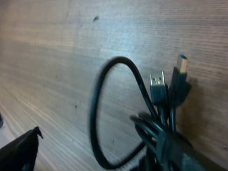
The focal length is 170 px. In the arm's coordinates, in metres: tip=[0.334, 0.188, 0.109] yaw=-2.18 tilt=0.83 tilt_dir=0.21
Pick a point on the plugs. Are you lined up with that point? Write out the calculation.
Plugs: at (159, 88)
Where the gripper would land if lowered straight down: (145, 124)
Gap right in the picture ≈ 0.008 m
Gap up in the picture ≈ 0.031 m
Picture right, in the arm's axes = (cos(yaw), sin(yaw)) = (cos(-2.18), sin(-2.18)) = (-0.572, -0.820)
Picture up, in the arm's axes = (-sin(yaw), cos(yaw)) = (0.820, -0.572)
Move = gap right × picture right + gap up × picture up = 0.008 × (-0.572, -0.820) + 0.031 × (0.820, -0.572) = (0.021, -0.024) m
Goal = tip + move = (0.334, 0.188) + (0.021, -0.024) = (0.355, 0.164) m
Distance to move = √(0.021² + (-0.024)²) = 0.032 m
Lined up (within 0.02 m)? 0.032 ≥ 0.02, so no
